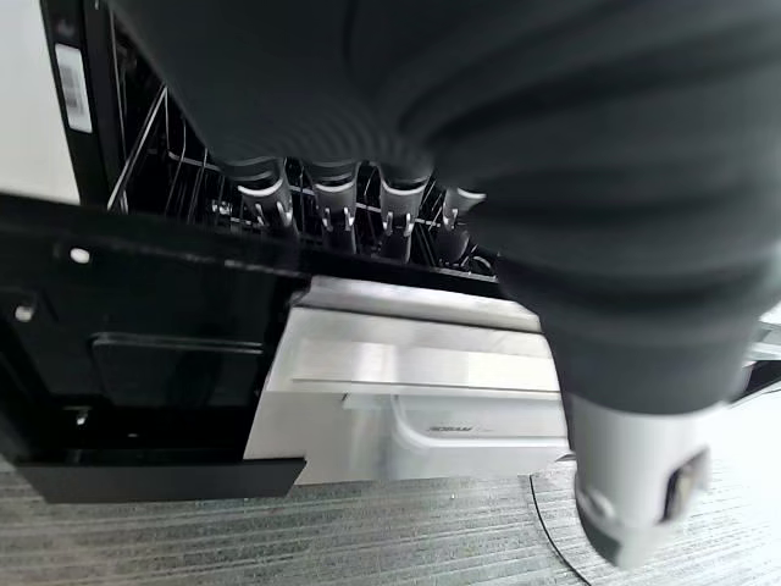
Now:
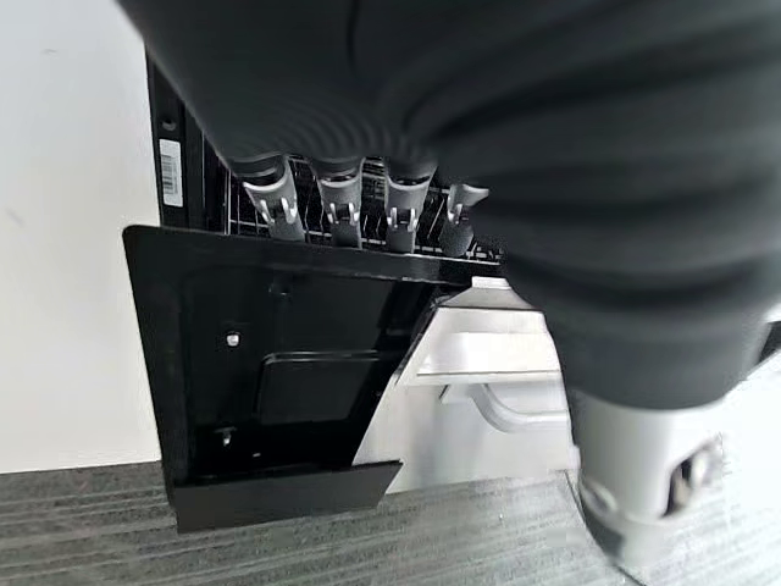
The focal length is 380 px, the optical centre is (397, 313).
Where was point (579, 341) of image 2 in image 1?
on the gripper
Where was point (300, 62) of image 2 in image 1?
on the gripper
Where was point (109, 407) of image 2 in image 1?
hidden
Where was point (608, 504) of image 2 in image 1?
on the gripper
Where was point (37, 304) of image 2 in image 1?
out of view
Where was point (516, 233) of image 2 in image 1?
on the gripper
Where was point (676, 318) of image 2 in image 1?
on the gripper
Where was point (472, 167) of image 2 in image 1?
on the gripper
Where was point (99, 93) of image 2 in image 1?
out of view
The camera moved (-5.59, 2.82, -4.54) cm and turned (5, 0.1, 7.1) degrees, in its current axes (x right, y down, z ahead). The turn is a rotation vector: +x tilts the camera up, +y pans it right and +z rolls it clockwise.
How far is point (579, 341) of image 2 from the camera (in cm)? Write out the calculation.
Same point in image 1: it moves with the camera, so can't triangulate
Estimated depth ~ 7.5 cm
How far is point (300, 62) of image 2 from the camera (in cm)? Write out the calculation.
Same point in image 1: it moves with the camera, so can't triangulate
Estimated depth ~ 6.2 cm
